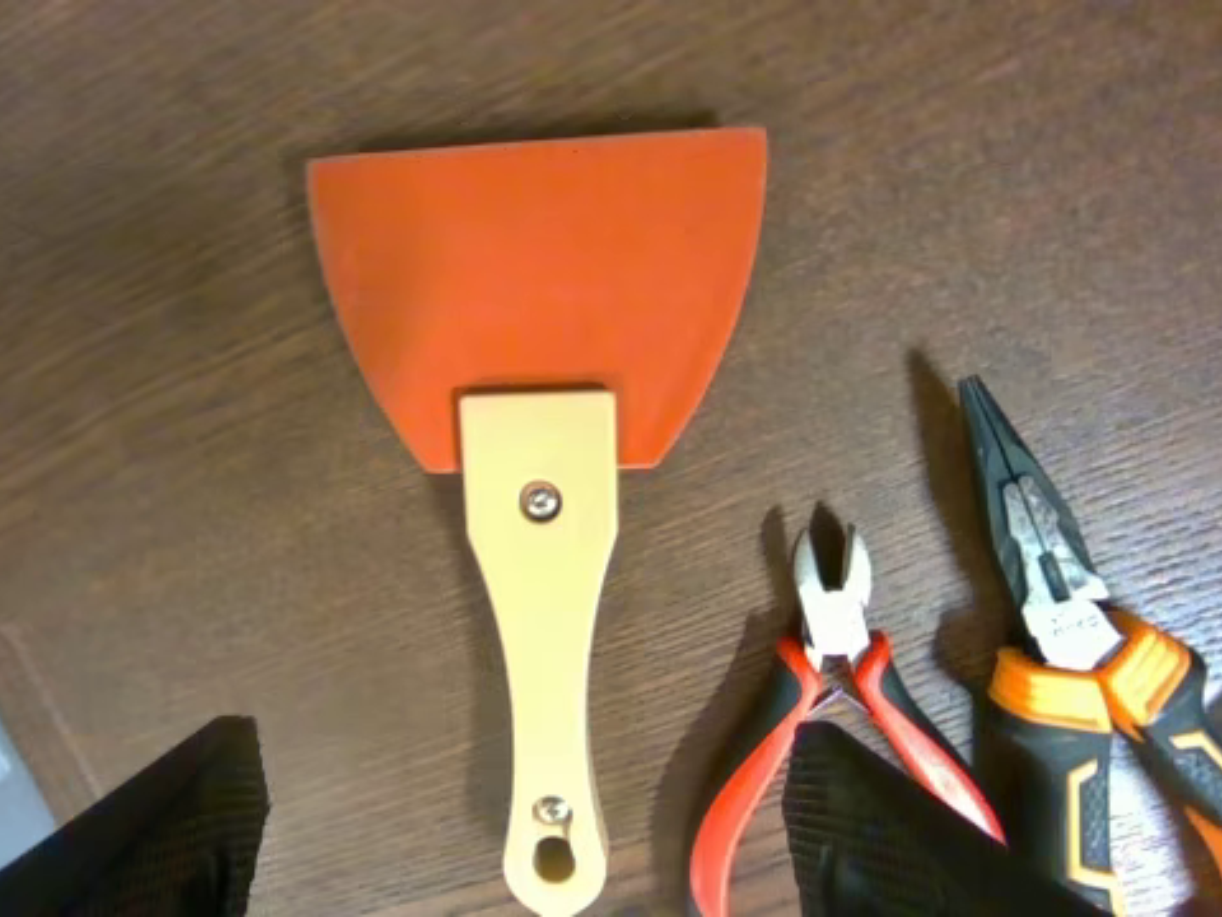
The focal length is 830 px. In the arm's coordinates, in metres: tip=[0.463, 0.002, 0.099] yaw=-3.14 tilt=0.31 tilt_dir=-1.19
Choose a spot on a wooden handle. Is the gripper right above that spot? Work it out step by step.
Wooden handle: pixel (540, 434)
Where the gripper would land: (565, 552)
Error right in the picture ≈ -0.005 m
Error up in the picture ≈ 0.027 m
Picture right, in the arm's axes = (cos(yaw), sin(yaw)) = (cos(-3.14), sin(-3.14)) = (-1.000, -0.002)
Picture up, in the arm's axes = (-sin(yaw), cos(yaw)) = (0.002, -1.000)
Move = error right * picture right + error up * picture up = -0.005 * (-1.000, -0.002) + 0.027 * (0.002, -1.000) = (0.005, -0.027) m
New position = tip + move = (0.463, 0.002) + (0.005, -0.027) = (0.468, -0.025) m
Distance to move = sqrt(0.005^2 + (-0.027)^2) = 0.027 m
Lined up (within 0.02 m)? 0.027 >= 0.02, so no
